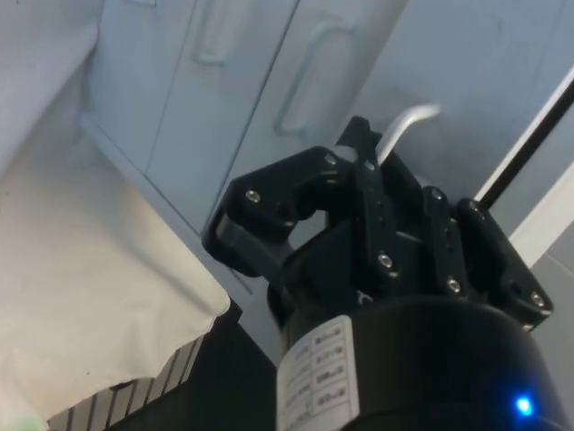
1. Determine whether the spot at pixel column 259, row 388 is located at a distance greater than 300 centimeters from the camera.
no
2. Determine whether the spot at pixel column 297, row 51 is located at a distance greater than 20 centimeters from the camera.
yes
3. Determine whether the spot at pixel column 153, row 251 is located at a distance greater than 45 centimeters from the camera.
yes
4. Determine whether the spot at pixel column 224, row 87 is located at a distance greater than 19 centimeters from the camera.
yes
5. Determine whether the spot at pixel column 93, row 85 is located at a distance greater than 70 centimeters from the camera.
no
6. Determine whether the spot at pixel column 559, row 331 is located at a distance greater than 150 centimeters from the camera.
no
